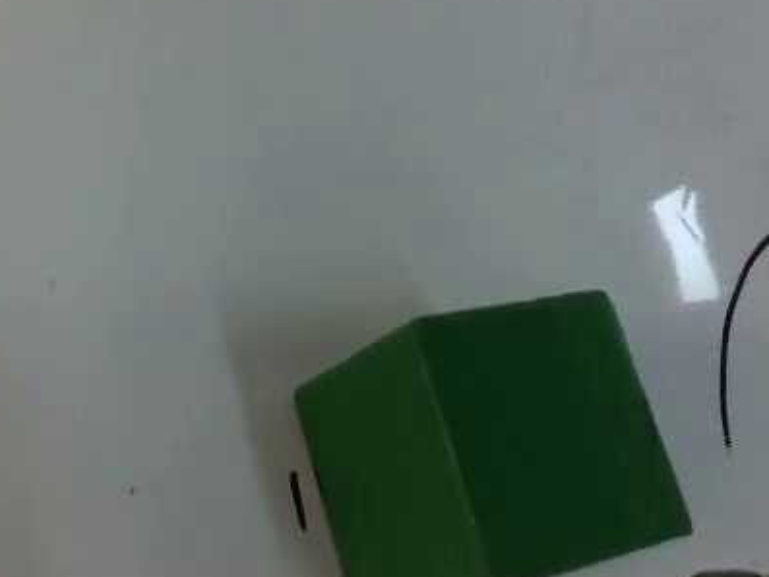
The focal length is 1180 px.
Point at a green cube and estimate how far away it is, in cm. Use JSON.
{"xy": [489, 455], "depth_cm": 21.1}
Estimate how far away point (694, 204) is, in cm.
33.7
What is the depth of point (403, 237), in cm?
28.6
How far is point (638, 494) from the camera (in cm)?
22.0
